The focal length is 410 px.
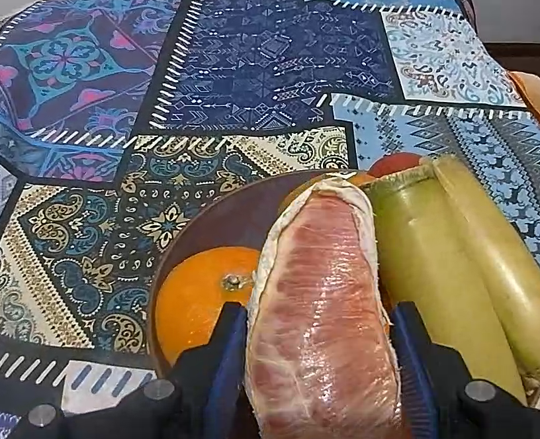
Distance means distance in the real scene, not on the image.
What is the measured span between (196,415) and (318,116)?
0.829 ft

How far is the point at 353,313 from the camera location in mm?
102

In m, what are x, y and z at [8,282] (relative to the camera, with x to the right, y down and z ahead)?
(-0.155, 0.037, 0.202)

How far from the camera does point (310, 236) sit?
0.373ft

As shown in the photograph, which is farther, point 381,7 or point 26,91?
point 381,7

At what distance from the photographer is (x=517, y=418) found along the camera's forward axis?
6.0 centimetres

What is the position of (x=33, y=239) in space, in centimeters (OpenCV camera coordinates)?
(-15.0, 1.3, 22.5)

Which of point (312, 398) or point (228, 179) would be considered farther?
point (228, 179)

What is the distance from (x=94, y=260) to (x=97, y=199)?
49mm

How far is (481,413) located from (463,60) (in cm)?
36.6

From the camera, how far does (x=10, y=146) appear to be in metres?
0.25

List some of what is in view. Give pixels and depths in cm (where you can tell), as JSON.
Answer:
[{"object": "blue patchwork cloth", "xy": [254, 61], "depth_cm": 34.7}, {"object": "large pink peeled pomelo segment", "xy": [331, 351], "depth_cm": 9.8}, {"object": "red fruit", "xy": [394, 163]}, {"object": "dark brown plate", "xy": [215, 218], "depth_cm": 22.3}]

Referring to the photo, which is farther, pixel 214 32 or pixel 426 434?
pixel 214 32

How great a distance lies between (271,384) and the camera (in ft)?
0.32

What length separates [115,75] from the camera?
32.9 cm

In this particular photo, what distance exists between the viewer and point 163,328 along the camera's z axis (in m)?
0.14

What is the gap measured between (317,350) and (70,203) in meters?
0.21

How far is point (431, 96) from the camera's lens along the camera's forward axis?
1.042ft
